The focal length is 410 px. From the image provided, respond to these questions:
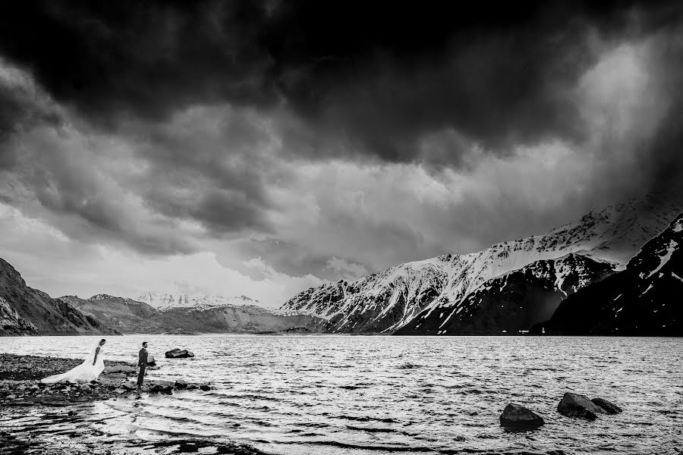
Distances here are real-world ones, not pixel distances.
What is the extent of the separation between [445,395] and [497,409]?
262 inches

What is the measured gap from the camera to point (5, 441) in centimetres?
1744

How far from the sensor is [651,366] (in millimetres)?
65188

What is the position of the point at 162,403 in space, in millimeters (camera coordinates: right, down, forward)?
(-12236, 12029, 28141)

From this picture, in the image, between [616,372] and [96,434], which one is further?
[616,372]

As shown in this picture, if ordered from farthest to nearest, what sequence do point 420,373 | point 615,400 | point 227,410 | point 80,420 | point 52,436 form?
point 420,373
point 615,400
point 227,410
point 80,420
point 52,436

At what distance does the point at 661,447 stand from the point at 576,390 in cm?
2067

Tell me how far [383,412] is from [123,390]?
20.9 m

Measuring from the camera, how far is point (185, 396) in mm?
31641

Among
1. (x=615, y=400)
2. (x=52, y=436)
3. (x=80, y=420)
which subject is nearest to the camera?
(x=52, y=436)

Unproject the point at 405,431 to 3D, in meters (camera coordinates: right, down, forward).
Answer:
(3.42, 10.91, 22.02)

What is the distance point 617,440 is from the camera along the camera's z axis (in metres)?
21.1

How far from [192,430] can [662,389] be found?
42.6 meters

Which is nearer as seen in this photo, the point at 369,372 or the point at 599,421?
the point at 599,421

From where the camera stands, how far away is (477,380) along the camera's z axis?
1816 inches

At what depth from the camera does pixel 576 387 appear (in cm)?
4109

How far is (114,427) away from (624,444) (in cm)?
2545

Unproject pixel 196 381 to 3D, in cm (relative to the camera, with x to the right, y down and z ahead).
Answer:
(-1442, 1533, 4097)

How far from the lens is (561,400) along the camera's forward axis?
91.4 feet

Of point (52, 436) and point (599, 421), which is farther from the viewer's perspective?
point (599, 421)

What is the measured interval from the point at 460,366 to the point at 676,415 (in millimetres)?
39562

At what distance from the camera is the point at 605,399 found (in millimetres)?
33594

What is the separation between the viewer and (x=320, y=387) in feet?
129
